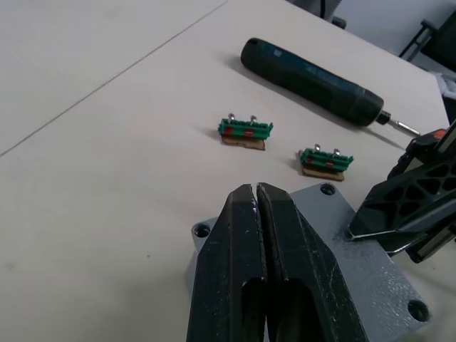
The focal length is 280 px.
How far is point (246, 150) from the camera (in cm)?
25.4
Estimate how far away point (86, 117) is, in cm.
22.7
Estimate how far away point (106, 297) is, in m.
0.149
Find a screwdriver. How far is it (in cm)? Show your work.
Position in the image: (340, 96)
Edge pixels: (323, 107), (338, 77)
Apparent span = √((338 − 323)² + (107 − 77)²) = 34 px
Real span ≈ 3.7 cm
Depth = focal length × real span ÷ apparent span = 280 × 3.7 ÷ 34 = 30.5 cm
